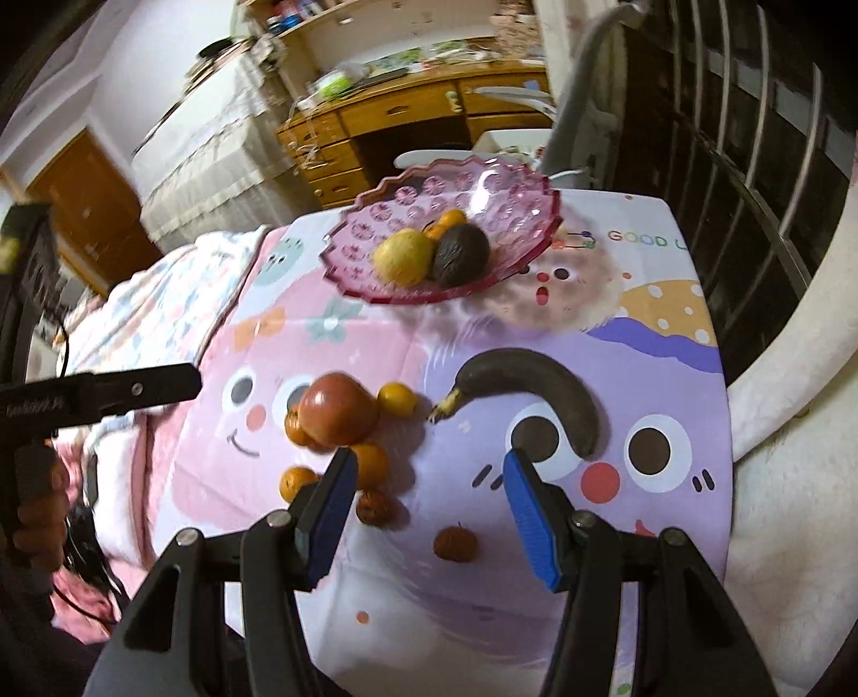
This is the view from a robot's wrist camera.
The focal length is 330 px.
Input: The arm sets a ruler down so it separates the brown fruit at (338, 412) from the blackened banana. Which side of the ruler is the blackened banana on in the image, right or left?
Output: Right
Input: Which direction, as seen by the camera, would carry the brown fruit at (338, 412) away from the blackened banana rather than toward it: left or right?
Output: Left
